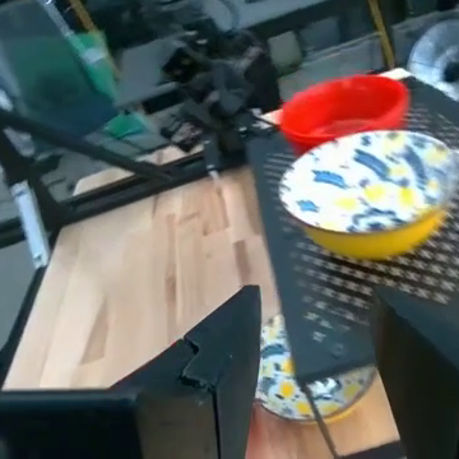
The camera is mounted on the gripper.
### Would a 20 cm advance of the gripper leave its fingertips short of the spot where they're even with the red bowl at [353, 103]?
a. No
b. Yes
b

### Is the floral mini bowl at [367, 186] right or left of the gripper's fingertips from this viewpoint?
a. right
b. left
a

### Looking at this image, if the gripper moves 50 cm forward, will the fingertips stop short of the floral mini bowl at [367, 186]?
a. Yes
b. No
b

### Down or up: in the picture, where is the floral mini bowl at [367, 186] compared with the red bowl at [353, 103]?
a. up
b. down
b

### In what sideways direction, relative to this photo, does the red bowl at [353, 103] have to be moved to line up with the gripper?
a. right
b. left
b

